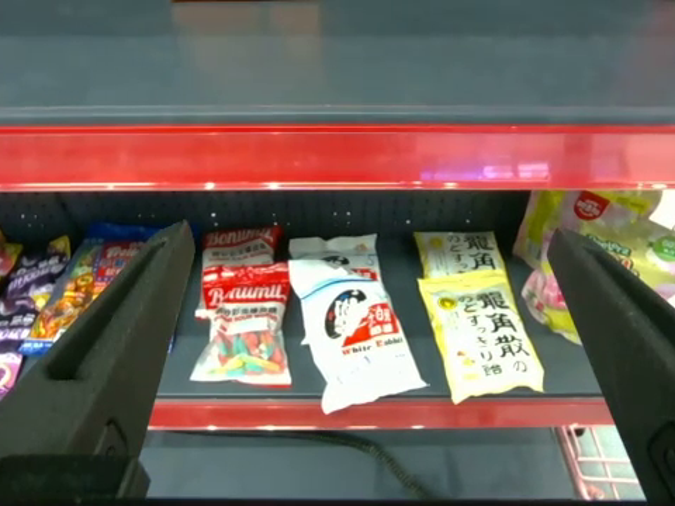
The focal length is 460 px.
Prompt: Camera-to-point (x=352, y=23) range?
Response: 14.5 inches.

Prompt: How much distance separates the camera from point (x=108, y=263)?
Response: 26.1 inches.

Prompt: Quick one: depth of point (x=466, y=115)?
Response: 10.6 inches.

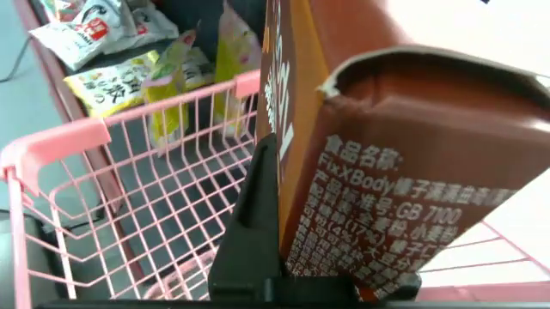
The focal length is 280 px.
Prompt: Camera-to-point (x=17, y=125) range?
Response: 41.2 inches.

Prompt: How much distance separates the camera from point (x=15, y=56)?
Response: 49.8 inches.

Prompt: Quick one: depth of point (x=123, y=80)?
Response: 21.9 inches.

